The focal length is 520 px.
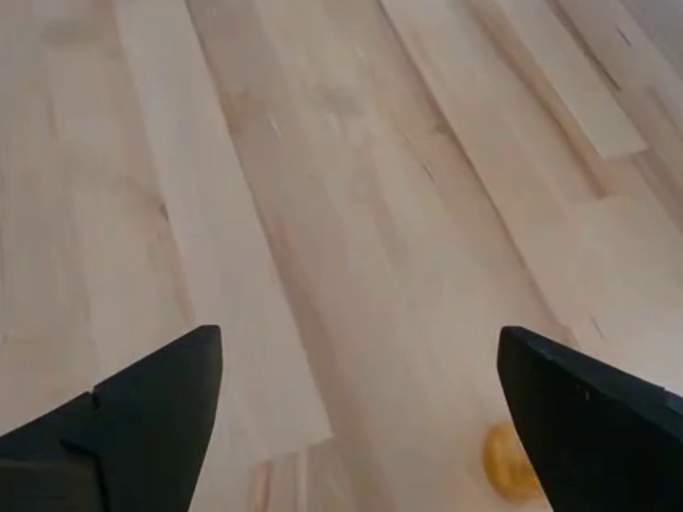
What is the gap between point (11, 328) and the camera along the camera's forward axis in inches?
9.15

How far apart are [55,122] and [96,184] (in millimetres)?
50

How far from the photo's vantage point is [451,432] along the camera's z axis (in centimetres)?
25.0

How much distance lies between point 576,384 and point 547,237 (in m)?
0.25

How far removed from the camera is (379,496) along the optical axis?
0.757 feet

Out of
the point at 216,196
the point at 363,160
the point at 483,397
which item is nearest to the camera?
the point at 483,397

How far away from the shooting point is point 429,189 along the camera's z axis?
31.2 cm

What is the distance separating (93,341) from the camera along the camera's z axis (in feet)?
0.78

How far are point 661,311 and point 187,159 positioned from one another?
0.934 feet

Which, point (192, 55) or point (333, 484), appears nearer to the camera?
point (333, 484)

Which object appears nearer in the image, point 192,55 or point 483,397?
point 483,397

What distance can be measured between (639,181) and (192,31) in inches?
12.14

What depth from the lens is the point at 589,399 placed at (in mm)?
79

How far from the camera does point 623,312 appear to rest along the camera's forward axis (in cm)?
29.9

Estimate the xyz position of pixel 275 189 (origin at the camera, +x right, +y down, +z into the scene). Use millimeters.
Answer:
(-37, -37, 291)

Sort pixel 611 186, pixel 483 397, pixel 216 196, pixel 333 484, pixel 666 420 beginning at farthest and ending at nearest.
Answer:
1. pixel 611 186
2. pixel 216 196
3. pixel 483 397
4. pixel 333 484
5. pixel 666 420

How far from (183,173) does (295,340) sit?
0.11m

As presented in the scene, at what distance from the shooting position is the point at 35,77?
0.30m

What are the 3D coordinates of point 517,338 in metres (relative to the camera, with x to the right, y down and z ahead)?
(0.034, 0.016, 0.101)

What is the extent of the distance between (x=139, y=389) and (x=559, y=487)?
69 millimetres

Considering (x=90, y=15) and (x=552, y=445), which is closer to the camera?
(x=552, y=445)

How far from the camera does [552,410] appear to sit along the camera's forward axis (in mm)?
88

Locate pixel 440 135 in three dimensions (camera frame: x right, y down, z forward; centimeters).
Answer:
(6.3, -7.7, 33.2)
